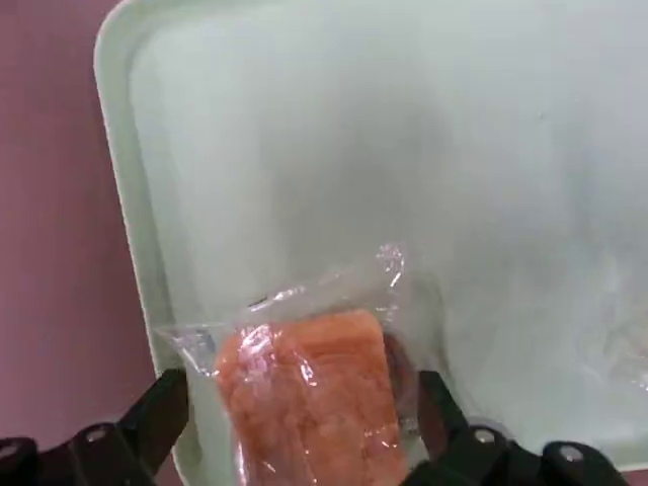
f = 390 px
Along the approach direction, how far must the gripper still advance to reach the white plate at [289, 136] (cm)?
About 5.1 cm
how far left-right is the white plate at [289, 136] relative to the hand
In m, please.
Left by 0.011 m
